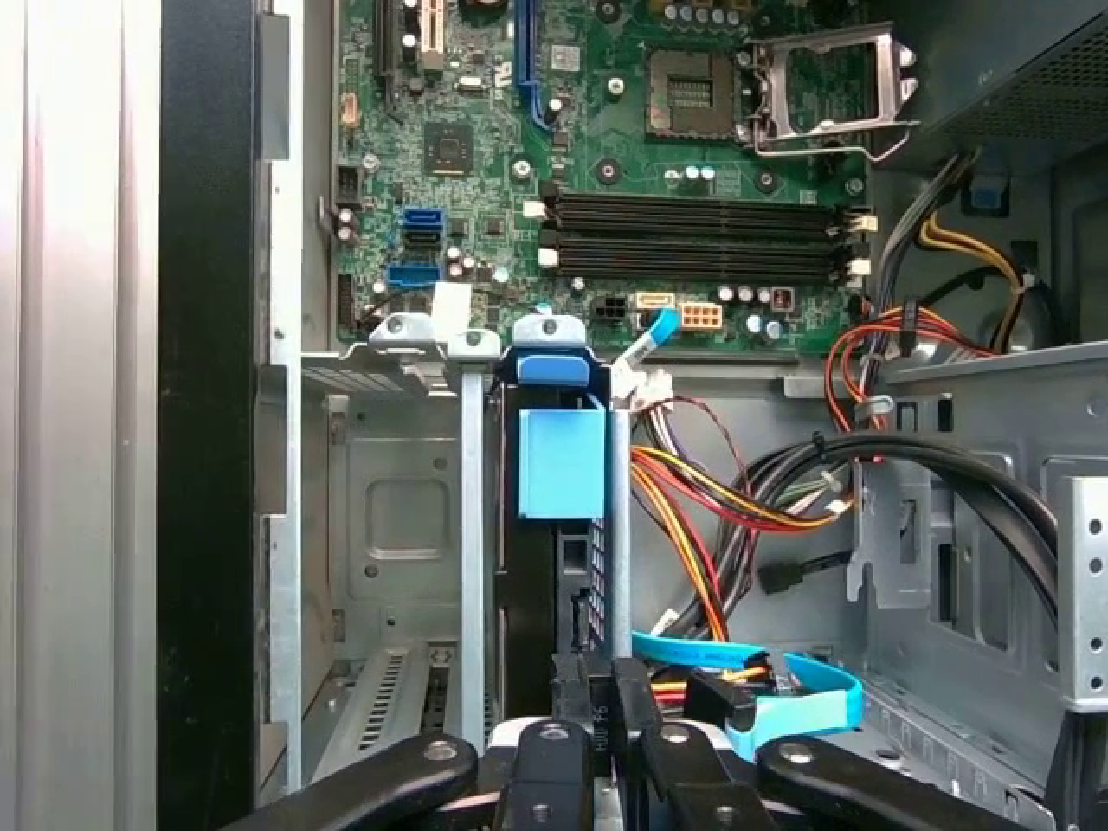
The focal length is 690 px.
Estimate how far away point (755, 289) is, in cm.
31.8
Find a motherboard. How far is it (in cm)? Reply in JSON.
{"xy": [541, 154], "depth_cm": 31.0}
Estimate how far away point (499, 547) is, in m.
0.17
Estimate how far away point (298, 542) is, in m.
0.15
